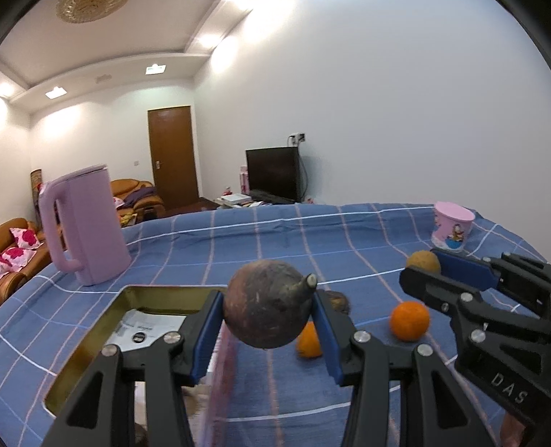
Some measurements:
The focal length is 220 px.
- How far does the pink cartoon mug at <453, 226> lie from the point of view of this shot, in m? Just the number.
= 0.334
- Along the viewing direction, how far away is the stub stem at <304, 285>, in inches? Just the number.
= 3.6
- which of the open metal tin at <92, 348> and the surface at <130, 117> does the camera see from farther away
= surface at <130, 117>
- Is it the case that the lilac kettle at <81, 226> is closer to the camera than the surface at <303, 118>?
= Yes.
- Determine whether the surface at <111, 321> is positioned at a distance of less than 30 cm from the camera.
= Yes.
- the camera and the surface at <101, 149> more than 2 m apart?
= Yes.
